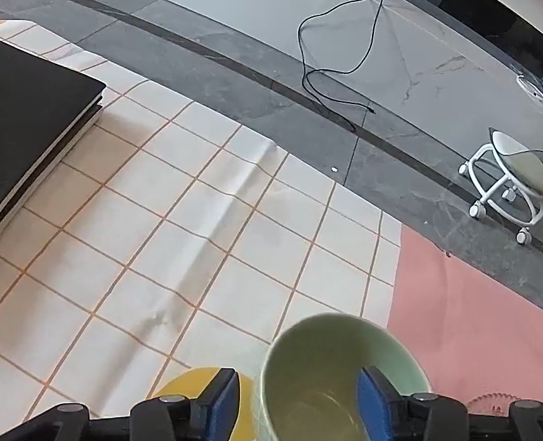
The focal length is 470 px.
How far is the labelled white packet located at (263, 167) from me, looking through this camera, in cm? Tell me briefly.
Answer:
I can't answer that: there isn't a labelled white packet in the photo.
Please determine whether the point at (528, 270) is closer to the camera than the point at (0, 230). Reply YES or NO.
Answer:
NO
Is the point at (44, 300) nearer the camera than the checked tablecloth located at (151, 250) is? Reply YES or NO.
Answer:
YES
